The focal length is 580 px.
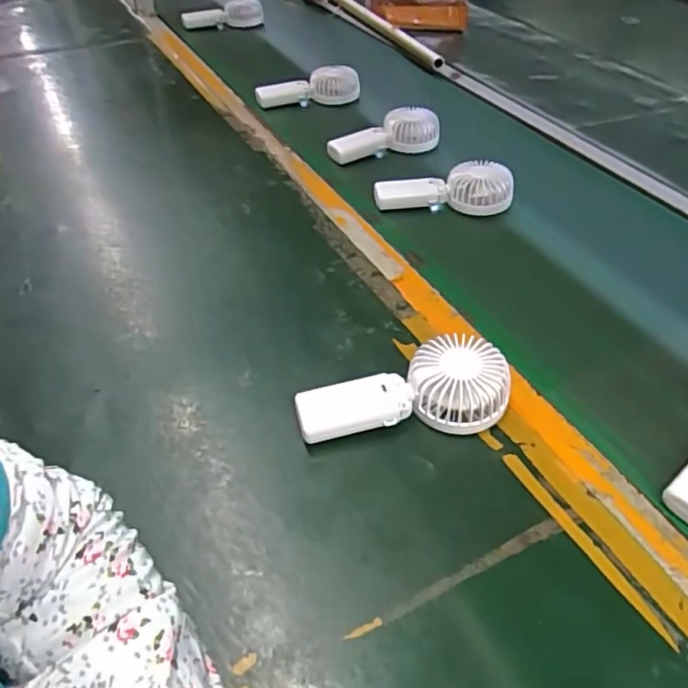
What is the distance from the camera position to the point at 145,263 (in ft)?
2.176

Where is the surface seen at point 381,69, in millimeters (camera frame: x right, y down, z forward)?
(78, -560, 1155)

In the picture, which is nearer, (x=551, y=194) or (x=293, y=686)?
(x=293, y=686)

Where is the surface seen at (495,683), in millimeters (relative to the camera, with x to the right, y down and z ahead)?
(94, 208, 359)

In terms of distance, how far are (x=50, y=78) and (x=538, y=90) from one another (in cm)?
91.0

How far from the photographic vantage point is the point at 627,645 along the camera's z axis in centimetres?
37.4

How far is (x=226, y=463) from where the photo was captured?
46.9 centimetres

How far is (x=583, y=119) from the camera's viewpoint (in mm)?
993

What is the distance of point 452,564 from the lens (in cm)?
41.2

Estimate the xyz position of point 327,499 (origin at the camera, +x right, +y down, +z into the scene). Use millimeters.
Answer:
(-12, 118, 447)

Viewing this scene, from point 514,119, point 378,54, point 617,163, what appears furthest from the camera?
point 378,54

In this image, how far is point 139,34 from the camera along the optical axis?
45.41 inches

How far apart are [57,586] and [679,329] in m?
0.625

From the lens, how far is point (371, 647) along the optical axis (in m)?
0.372

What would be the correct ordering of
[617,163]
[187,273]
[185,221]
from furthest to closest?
1. [617,163]
2. [185,221]
3. [187,273]

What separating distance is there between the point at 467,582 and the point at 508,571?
31mm

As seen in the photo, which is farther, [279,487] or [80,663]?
[279,487]

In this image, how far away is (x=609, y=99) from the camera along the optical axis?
1.050 metres

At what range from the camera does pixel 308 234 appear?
707mm

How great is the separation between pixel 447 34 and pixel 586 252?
86.1 centimetres

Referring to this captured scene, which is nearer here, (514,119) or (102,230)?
(102,230)

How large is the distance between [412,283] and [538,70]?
2.546 ft

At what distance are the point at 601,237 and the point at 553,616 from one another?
0.497 metres
